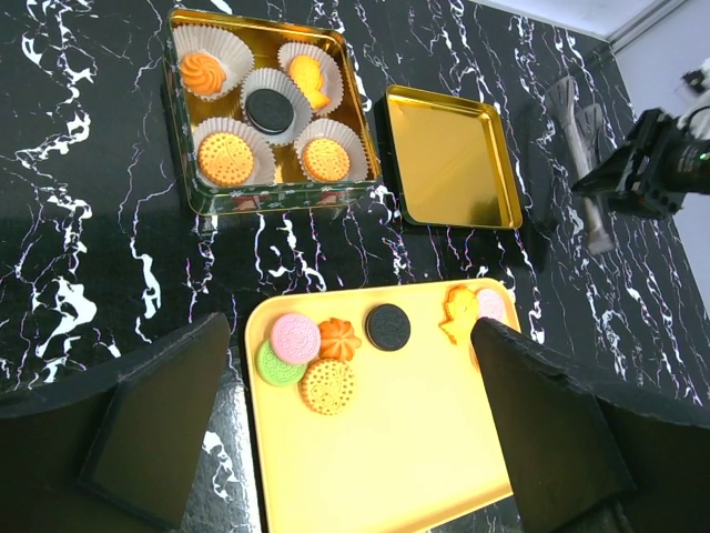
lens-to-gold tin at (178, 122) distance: 357 millimetres
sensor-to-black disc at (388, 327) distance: 415 millimetres
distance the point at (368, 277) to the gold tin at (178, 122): 222 millimetres
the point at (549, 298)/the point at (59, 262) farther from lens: The point at (549, 298)
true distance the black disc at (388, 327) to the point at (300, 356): 95 millimetres
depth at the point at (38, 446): 59 millimetres
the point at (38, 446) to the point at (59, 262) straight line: 320 millimetres
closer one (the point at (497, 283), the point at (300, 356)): The point at (300, 356)
